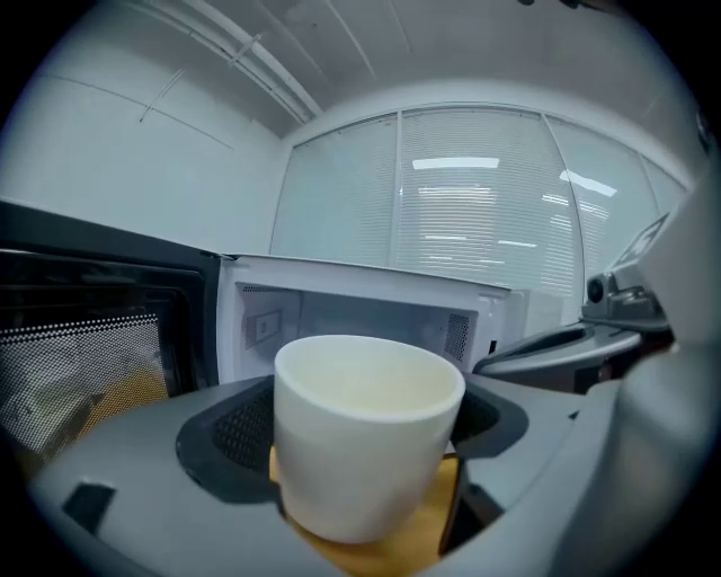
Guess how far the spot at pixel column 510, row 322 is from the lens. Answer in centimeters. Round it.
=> 16 cm
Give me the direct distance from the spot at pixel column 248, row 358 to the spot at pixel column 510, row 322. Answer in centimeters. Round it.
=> 39 cm
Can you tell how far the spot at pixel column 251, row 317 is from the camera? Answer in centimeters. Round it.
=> 26 cm
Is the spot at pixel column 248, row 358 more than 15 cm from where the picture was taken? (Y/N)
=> Y
